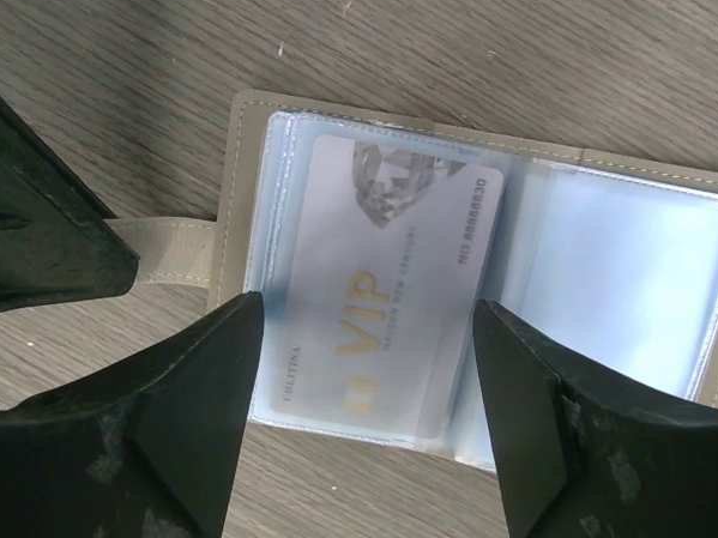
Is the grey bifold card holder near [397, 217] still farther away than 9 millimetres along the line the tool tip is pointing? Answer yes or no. Yes.
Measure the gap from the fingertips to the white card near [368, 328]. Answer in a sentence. The straight-line distance between the gripper tips and the white card near [368, 328] is 0.8 centimetres.
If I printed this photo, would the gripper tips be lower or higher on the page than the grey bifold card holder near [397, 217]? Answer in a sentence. In the photo, the gripper tips appear lower than the grey bifold card holder near [397, 217].
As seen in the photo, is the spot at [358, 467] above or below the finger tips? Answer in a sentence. In the photo, the spot at [358, 467] is below the finger tips.
